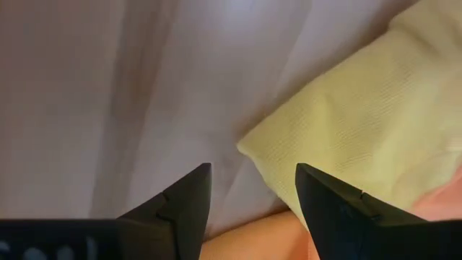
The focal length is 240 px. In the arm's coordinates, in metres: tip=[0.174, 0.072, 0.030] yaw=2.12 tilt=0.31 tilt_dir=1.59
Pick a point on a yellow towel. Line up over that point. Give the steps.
Yellow towel: pixel (368, 125)
Where the gripper would land: (230, 127)
Offset right in the image ≈ 0.085 m
Offset up in the image ≈ -0.001 m
Image right, in the arm's axes = (cos(yaw), sin(yaw)) = (cos(2.12), sin(2.12)) = (-0.522, 0.853)
Image up, in the arm's axes = (-sin(yaw), cos(yaw)) = (-0.853, -0.522)
Move = offset right · image right + offset up · image up = 0.085 · (-0.522, 0.853) + (-0.001) · (-0.853, -0.522) = (-0.044, 0.073) m
New position = tip + move = (0.174, 0.072) + (-0.044, 0.073) = (0.130, 0.145) m
Length of the move = √((-0.044)² + 0.073²) = 0.085 m
Lined up already (within 0.02 m)? 0.085 ≥ 0.02, so no
